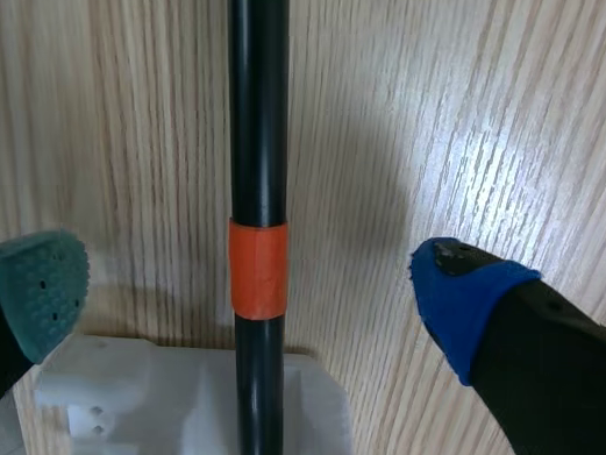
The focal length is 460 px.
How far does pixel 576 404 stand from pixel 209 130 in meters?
0.09

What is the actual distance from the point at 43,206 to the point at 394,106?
0.10 metres

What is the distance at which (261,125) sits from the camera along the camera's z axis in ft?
0.30

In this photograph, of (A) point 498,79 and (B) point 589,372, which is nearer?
(B) point 589,372

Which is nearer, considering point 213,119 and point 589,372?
point 589,372

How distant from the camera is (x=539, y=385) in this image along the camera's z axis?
0.07 meters

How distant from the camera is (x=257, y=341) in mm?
102

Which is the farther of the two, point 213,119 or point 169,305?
point 169,305

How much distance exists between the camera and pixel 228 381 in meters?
0.13

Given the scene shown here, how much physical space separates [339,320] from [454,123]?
0.211 ft

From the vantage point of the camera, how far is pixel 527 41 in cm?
10.8

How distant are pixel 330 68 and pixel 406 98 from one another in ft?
0.07

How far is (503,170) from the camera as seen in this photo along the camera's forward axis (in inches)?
4.76

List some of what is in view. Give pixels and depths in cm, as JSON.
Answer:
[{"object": "black charging rod", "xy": [258, 101], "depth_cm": 8.9}]

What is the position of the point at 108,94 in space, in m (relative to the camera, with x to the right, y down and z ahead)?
(-0.047, -0.032, 0.109)

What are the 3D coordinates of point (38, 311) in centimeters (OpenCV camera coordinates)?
(-5.8, 1.8, 9.8)

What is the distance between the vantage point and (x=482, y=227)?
0.418 ft

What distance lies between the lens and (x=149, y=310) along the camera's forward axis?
0.13 metres
